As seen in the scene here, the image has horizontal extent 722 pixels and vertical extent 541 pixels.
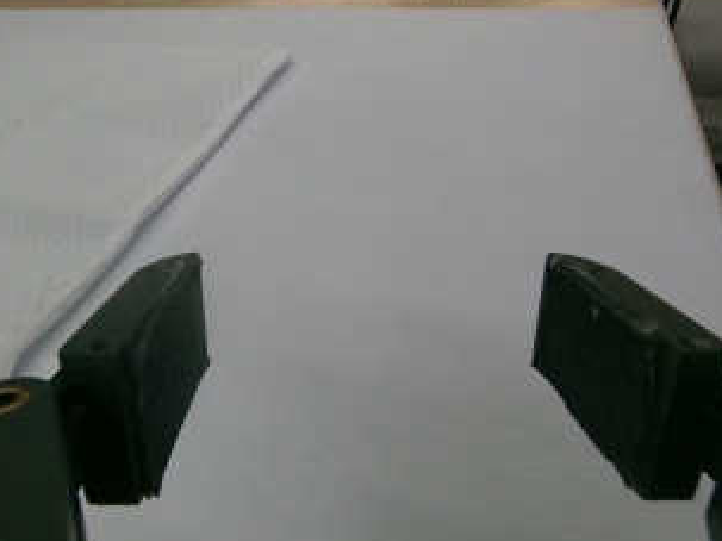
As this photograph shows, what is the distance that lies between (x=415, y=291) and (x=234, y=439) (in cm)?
8.3

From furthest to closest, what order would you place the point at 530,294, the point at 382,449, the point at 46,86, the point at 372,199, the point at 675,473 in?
the point at 46,86 → the point at 372,199 → the point at 530,294 → the point at 382,449 → the point at 675,473

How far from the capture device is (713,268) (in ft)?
0.623

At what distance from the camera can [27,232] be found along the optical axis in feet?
0.805

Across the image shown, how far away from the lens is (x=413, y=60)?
0.338 metres

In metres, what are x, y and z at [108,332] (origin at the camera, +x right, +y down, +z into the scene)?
(-0.035, 0.009, 0.070)

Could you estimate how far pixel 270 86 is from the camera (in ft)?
1.094

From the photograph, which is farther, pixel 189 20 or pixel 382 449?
pixel 189 20

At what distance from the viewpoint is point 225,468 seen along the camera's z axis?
0.153m

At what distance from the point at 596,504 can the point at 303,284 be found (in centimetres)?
12.2

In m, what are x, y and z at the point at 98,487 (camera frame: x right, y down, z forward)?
(-0.036, 0.030, 0.069)

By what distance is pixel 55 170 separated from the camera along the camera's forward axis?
0.285 m

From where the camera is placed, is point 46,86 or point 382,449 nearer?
point 382,449

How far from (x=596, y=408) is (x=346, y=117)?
241 millimetres

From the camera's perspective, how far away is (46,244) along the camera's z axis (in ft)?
0.776

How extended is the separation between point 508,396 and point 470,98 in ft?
0.627

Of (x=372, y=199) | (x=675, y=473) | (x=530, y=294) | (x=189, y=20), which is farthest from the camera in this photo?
(x=189, y=20)

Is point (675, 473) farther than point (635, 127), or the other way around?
point (635, 127)

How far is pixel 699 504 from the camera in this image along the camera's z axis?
0.441 ft

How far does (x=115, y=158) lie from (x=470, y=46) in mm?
234

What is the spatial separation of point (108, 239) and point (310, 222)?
9.4cm

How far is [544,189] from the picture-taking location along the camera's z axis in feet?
0.757

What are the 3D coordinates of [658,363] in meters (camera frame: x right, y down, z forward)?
(0.040, 0.012, 0.070)
